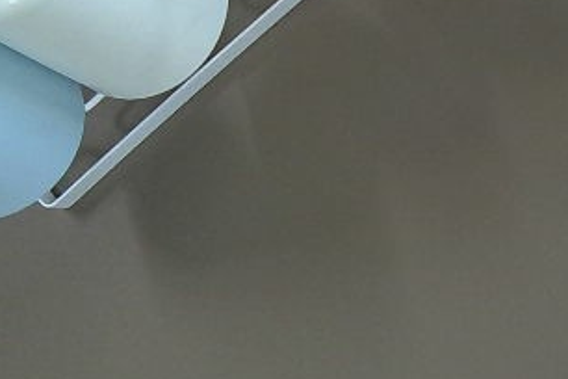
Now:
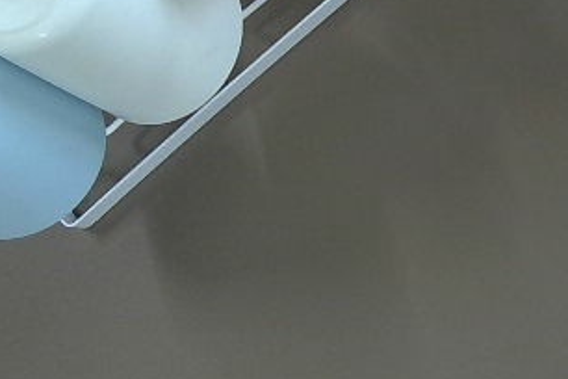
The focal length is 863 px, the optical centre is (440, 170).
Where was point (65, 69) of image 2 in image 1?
[38, 39]
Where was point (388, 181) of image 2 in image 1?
[383, 158]
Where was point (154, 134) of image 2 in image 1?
[137, 110]
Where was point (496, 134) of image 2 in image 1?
[495, 109]
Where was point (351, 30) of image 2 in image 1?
[343, 0]
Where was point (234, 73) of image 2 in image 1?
[220, 45]
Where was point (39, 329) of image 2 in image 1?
[18, 315]
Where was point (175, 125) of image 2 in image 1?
[159, 99]
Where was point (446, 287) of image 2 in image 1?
[443, 268]
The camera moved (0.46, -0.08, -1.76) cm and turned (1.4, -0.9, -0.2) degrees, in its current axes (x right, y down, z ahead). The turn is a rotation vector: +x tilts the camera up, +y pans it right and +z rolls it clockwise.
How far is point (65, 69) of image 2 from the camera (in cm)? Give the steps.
In image 1: (38, 39)
Lens distortion: small
Without the rotation = (38, 39) rotated by (-1.4, 0.9, 0.2) degrees = (56, 60)
Shift in x = 56 − 65 = -9 px, too small to triangulate
Depth by eye ≈ 29.6 cm
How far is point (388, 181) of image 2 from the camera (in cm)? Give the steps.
In image 1: (383, 158)
Lens distortion: small
Without the rotation = (383, 158) rotated by (-1.4, 0.9, 0.2) degrees = (397, 179)
Shift in x = 397 − 388 = 9 px, too small to triangulate
Depth by eye ≈ 42.3 cm
